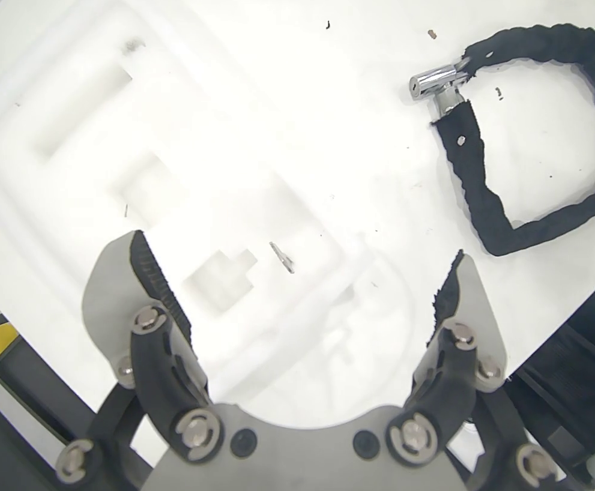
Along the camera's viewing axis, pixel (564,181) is 0.251 m out.
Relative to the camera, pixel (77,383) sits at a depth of 0.266 m.
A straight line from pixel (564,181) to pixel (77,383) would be 0.499 m long.
